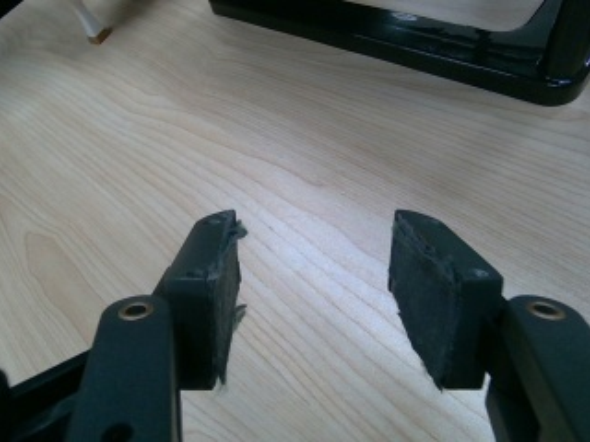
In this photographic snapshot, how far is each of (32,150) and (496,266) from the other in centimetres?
32.1

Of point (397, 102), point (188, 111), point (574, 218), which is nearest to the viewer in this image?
point (574, 218)

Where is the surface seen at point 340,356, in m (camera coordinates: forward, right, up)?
(0.166, 0.019, -0.056)

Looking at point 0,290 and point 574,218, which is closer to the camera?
point 574,218

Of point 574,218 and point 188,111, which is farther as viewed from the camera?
point 188,111

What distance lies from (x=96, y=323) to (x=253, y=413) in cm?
10.0

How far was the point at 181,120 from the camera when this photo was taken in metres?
0.267

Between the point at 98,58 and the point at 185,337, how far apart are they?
1.131 feet

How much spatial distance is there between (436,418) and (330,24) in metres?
0.230

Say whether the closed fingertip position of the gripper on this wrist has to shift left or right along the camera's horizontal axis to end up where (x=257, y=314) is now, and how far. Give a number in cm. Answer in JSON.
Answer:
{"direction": "left", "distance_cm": 2.3}

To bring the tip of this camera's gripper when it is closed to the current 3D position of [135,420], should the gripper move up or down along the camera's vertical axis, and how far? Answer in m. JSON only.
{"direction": "down", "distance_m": 0.018}

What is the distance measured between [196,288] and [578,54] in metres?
0.198

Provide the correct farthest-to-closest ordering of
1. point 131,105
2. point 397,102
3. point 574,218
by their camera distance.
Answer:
point 131,105
point 397,102
point 574,218

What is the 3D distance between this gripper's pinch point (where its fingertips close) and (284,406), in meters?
0.085

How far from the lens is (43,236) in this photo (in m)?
0.249

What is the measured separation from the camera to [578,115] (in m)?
0.191

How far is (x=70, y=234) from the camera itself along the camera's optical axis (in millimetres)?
243

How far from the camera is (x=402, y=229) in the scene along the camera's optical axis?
0.096m

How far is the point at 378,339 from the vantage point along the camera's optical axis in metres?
0.165

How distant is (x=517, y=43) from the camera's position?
0.681 ft

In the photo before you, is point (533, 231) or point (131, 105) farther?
point (131, 105)

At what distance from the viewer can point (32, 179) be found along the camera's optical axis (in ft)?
0.921

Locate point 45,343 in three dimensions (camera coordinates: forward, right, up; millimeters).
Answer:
(209, -133, -66)

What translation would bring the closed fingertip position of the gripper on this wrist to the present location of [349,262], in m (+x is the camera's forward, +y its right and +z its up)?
(0.073, 0.019, -0.013)

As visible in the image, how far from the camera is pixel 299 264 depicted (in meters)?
0.192

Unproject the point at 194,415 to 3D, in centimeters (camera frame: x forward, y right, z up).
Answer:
(17.0, -4.3, -8.3)

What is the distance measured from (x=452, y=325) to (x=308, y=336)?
10.7cm
